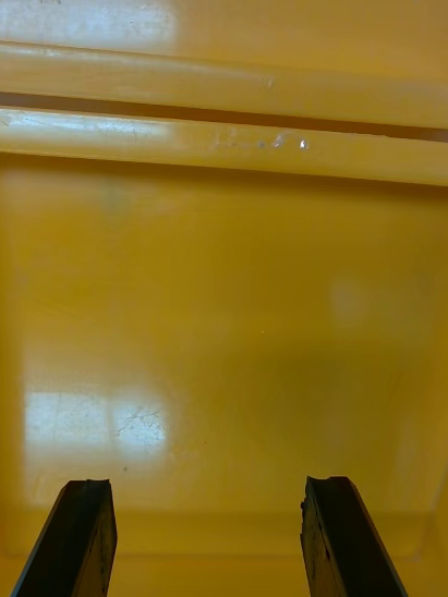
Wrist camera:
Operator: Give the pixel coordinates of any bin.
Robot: (224, 311)
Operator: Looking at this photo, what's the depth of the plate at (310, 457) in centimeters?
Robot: I'd need a view that shows the plate, and this one doesn't.
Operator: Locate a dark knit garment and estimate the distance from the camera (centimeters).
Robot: There isn't a dark knit garment in this view.
